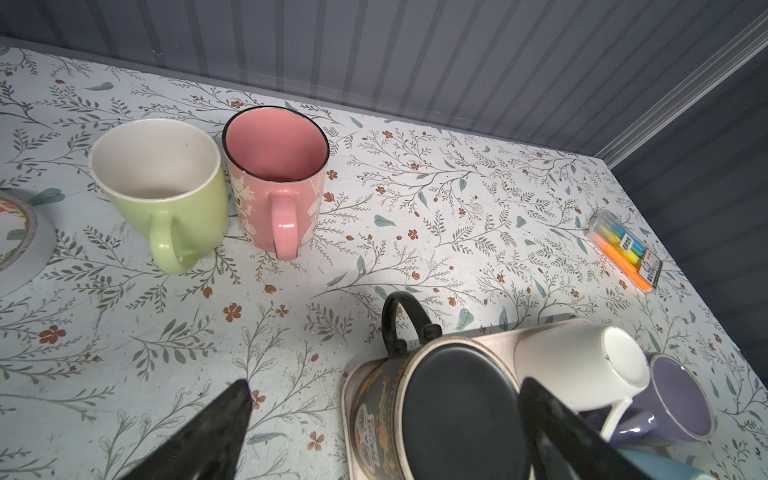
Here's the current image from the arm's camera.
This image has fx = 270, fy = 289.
If the purple mug at column 668, row 417 were picked up and set down at the green mug at column 156, row 159, it would have traveled across the image to the left.
The handle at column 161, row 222 is the target; the vertical direction the purple mug at column 668, row 417 needs to travel in the image is up.
For it to be horizontally centred in the picture, the white mug at column 585, row 361 would have to travel to the left.
To get the white mug at column 585, row 361 to the position of the pink mug at column 276, row 144, move it in camera terms 300 millimetres left, 199 millimetres up and 26 millimetres forward.
Horizontal move in the image needed to bring the purple mug at column 668, row 417 to the handle: left.
Along the image's vertical axis, the white mug at column 585, row 361 is displaced from the green mug at column 156, row 159 in this direction: down.
